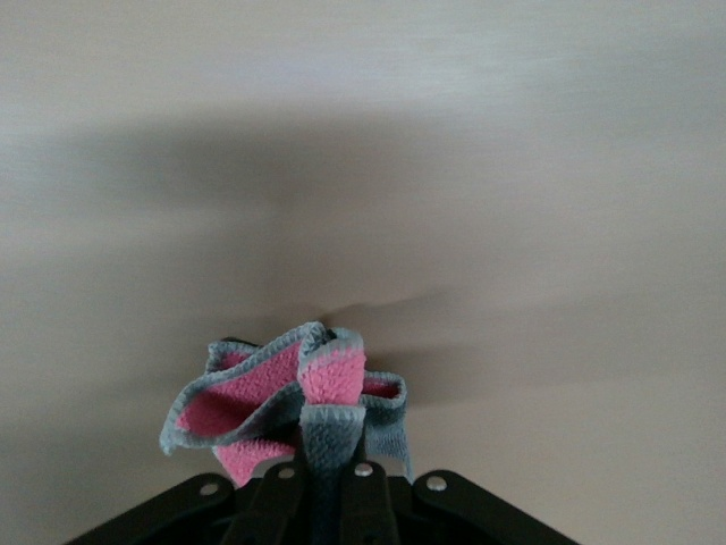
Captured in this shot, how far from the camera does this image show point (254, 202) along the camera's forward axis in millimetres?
162

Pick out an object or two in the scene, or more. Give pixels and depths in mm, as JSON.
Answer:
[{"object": "cloth", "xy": [284, 392], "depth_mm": 151}]

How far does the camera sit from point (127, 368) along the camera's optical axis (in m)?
0.184

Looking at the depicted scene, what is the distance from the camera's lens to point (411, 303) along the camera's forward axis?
0.580 feet

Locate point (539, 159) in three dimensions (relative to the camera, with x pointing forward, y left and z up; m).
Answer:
(0.160, -0.063, 0.042)

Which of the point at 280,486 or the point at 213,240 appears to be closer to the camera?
the point at 280,486

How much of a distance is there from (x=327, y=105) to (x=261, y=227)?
50mm

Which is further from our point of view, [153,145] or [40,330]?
[40,330]

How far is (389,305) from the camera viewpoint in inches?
6.96

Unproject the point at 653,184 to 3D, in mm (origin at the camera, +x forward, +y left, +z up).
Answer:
(164, -108, 34)

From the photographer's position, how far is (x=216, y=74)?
148mm

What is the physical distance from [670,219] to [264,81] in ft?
0.525

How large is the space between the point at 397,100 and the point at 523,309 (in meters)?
0.096

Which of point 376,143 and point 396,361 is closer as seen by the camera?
point 376,143

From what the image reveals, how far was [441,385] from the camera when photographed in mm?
189

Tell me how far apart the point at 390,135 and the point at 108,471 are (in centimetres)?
19.5

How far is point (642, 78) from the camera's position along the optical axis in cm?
15.2

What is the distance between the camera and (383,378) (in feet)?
0.562
